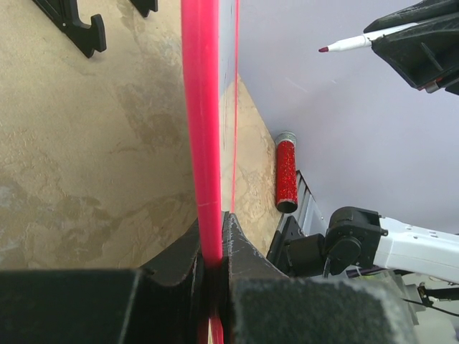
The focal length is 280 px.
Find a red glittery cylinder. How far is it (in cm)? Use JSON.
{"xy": [285, 141], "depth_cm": 64.4}
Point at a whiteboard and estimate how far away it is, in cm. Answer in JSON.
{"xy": [378, 146], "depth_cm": 63.2}
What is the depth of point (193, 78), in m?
0.062
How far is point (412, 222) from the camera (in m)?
0.693
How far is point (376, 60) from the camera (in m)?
0.562
